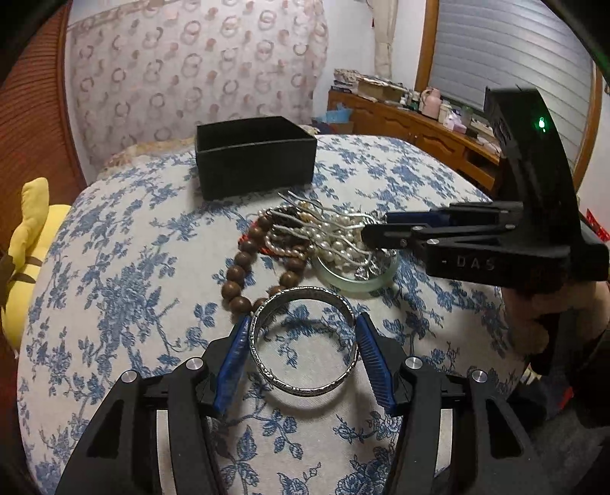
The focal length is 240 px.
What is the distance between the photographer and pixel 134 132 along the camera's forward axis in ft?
4.554

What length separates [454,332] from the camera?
145 millimetres

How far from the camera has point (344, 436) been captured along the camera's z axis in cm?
9.8

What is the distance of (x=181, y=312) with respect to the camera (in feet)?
0.463

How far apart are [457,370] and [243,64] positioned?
2.252 meters

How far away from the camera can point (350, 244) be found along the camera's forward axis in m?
0.181

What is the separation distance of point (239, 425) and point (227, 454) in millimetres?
20

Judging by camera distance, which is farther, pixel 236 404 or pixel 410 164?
pixel 410 164

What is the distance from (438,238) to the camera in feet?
0.373

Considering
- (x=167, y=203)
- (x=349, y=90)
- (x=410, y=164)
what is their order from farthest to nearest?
(x=349, y=90) → (x=410, y=164) → (x=167, y=203)

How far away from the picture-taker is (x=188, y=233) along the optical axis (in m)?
0.195

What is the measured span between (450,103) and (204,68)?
79.11 inches

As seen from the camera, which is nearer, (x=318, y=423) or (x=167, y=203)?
(x=318, y=423)

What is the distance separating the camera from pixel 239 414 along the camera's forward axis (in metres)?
0.102

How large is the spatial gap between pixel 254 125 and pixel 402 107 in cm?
170.8

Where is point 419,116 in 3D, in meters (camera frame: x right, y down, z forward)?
(0.817, -1.018, 1.298)

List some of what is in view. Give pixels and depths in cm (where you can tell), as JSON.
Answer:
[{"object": "silver bangle", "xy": [305, 339]}, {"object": "floral tabletop", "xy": [126, 282], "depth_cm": 15.1}]

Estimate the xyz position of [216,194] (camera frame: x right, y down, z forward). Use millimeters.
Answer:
(-93, -68, 228)
